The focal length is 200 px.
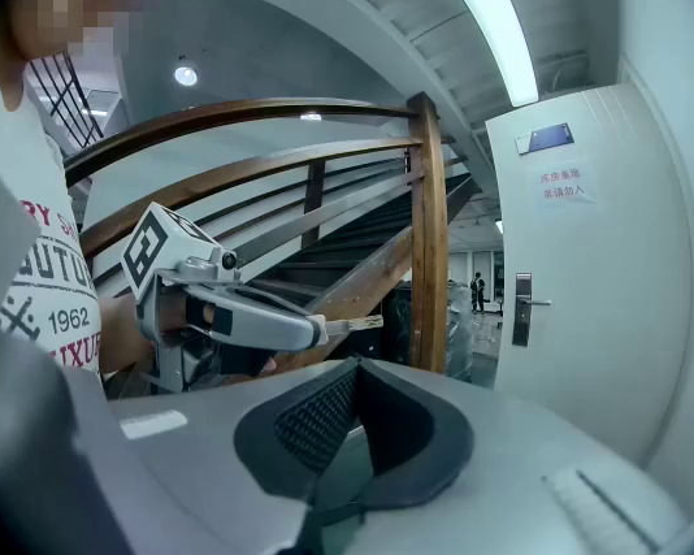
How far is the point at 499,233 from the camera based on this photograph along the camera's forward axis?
2.82m

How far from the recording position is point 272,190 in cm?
200.1

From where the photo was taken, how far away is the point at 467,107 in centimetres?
119.3

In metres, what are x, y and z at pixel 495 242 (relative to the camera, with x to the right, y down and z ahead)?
(2.626, -0.602, 2.886)

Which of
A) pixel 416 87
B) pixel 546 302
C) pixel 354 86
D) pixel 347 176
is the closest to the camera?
pixel 546 302

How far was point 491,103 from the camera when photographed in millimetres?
1068

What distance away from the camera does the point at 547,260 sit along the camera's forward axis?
24.17 inches

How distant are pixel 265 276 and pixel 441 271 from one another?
1528 mm

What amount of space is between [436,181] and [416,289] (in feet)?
2.08

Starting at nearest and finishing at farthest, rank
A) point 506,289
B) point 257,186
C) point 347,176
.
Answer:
point 506,289 < point 257,186 < point 347,176

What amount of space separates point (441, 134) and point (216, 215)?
2231 mm

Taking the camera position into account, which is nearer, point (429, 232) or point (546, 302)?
point (546, 302)

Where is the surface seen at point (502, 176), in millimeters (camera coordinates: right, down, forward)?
(796, -522, 761)

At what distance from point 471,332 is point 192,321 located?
1992 millimetres

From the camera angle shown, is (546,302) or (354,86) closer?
(546,302)

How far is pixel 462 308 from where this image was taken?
150.2 centimetres

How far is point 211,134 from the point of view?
158.3 cm

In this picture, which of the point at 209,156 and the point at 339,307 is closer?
the point at 339,307

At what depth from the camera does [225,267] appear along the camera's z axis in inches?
7.73

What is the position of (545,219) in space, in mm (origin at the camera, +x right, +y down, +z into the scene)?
(889, -256, 613)

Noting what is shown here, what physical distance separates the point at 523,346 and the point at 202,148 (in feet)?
9.71

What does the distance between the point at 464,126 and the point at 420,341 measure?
1766 mm

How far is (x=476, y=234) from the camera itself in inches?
123.96
